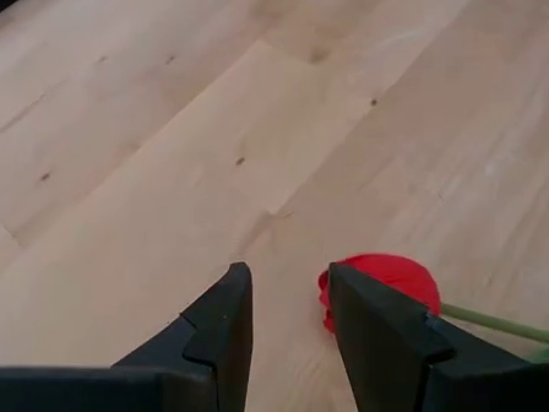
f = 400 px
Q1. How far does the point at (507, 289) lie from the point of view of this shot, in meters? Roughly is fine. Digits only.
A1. 0.18

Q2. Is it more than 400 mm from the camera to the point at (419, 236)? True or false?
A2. False.

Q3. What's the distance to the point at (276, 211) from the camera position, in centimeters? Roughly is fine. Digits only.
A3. 21

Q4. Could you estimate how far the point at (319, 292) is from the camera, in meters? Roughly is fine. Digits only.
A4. 0.18

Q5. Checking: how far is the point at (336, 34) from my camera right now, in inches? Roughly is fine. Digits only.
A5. 10

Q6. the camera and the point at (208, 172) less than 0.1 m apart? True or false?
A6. False.

